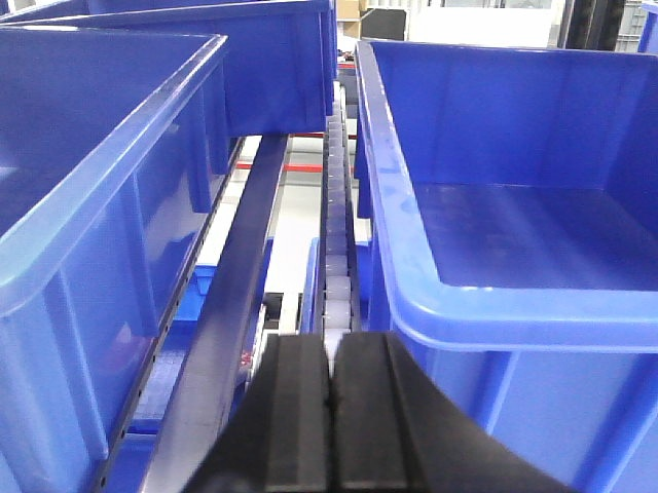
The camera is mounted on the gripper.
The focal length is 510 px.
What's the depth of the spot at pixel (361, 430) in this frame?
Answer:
~79 mm.
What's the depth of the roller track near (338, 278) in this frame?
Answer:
~428 mm.
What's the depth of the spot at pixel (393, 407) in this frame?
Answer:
~84 mm.
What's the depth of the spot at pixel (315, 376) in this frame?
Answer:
~92 mm.
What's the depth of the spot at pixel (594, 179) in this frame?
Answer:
~617 mm.
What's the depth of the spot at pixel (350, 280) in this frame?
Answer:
~429 mm.
